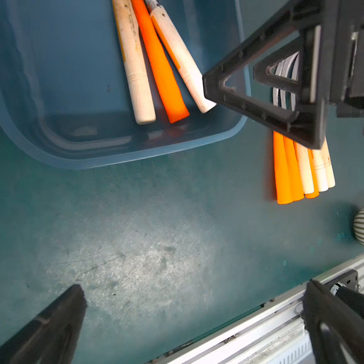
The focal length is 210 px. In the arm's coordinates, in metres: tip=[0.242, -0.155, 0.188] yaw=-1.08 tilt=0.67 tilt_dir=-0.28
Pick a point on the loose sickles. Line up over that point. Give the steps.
Loose sickles: pixel (299, 172)
Spot straight below the gripper: (116, 227)
Gap right in the image ≈ 0.316 m
Gap up in the image ≈ 0.066 m
Image right, in the arm's axes = (cos(yaw), sin(yaw)) = (cos(-1.08), sin(-1.08)) = (0.471, -0.882)
Image up, in the arm's axes = (-sin(yaw), cos(yaw)) = (0.882, 0.471)
Move = gap right × image right + gap up × image up = 0.316 × (0.471, -0.882) + 0.066 × (0.882, 0.471) = (0.207, -0.248) m
New position = tip + move = (0.242, -0.155) + (0.207, -0.248) = (0.449, -0.403) m
Length of the move = √(0.207² + (-0.248)²) = 0.323 m
Lined up to begin with (within 0.02 m)? 0.323 ≥ 0.02, so no
